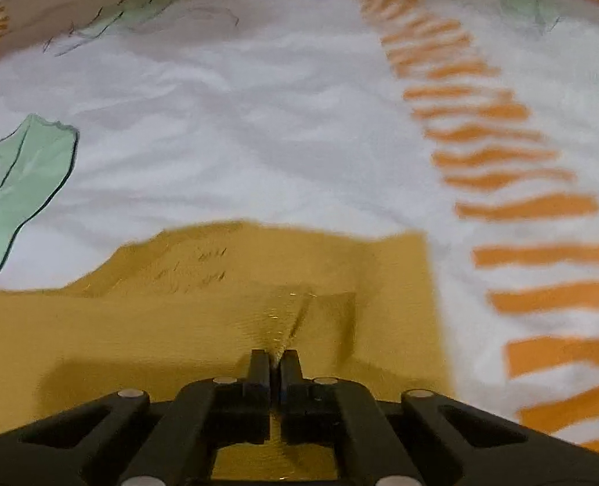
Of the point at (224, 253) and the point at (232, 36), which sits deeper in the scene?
the point at (232, 36)
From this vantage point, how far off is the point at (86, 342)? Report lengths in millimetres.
166 mm
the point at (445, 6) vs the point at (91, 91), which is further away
the point at (445, 6)
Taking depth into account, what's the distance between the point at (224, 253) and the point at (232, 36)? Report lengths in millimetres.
334 mm
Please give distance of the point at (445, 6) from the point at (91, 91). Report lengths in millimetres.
420 mm
